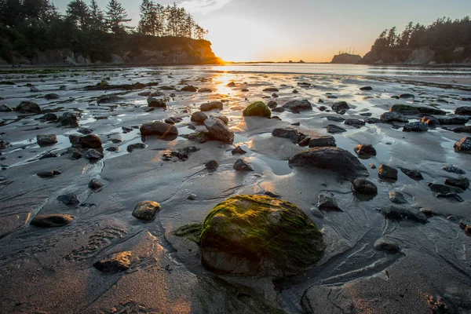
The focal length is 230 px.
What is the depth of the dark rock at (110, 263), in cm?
208.5
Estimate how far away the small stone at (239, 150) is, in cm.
489.5
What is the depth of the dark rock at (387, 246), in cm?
236.1
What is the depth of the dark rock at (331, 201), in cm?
305.5
